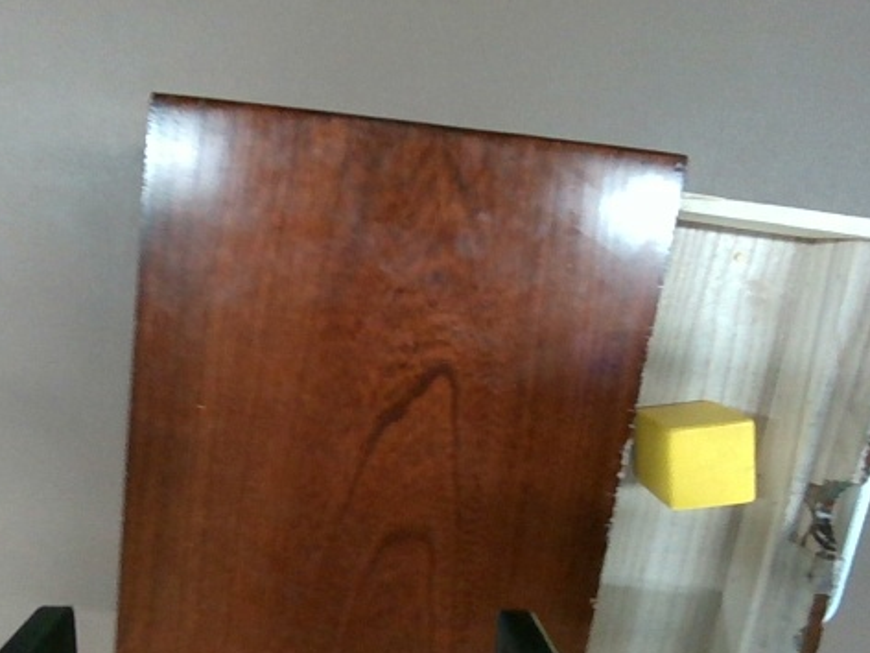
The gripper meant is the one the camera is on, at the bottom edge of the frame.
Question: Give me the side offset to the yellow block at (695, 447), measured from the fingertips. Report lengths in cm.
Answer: right: 21.6

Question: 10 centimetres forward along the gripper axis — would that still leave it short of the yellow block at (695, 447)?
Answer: Yes

